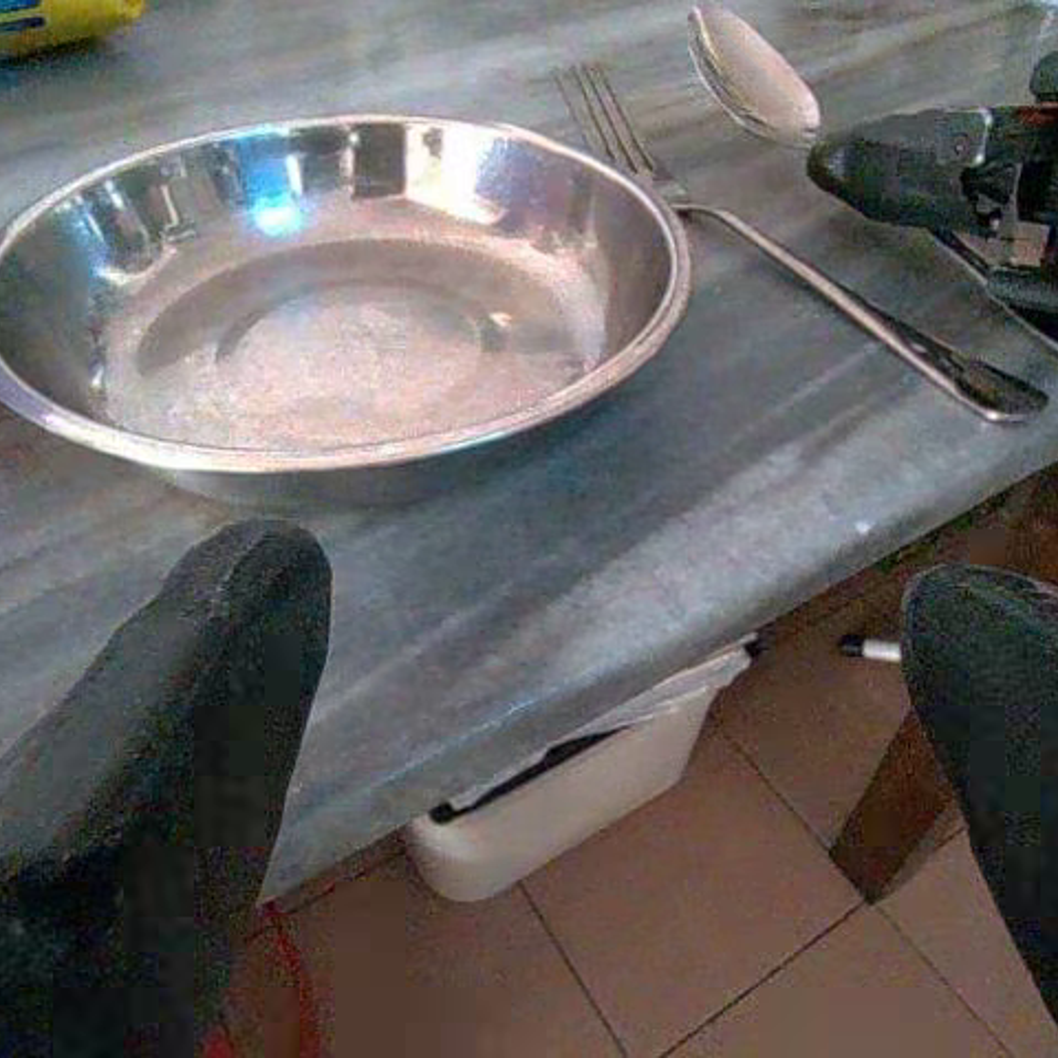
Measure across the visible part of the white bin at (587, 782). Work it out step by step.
Physical size ≈ 27.5 cm
Opposite edges: (421, 875), (705, 718)
Apparent size = √((705 − 421)² + (875 − 718)²) = 325 px
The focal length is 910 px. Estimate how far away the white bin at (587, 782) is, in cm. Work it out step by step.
Distance from the camera = focal length × physical size / apparent size = 910 × 27.5 / 325 = 77.0 cm
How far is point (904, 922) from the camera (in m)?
0.808
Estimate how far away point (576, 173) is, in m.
0.253
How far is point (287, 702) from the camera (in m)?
0.089
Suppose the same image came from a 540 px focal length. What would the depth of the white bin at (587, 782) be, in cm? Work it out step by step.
Distance from the camera = focal length × physical size / apparent size = 540 × 27.5 / 325 = 45.7 cm
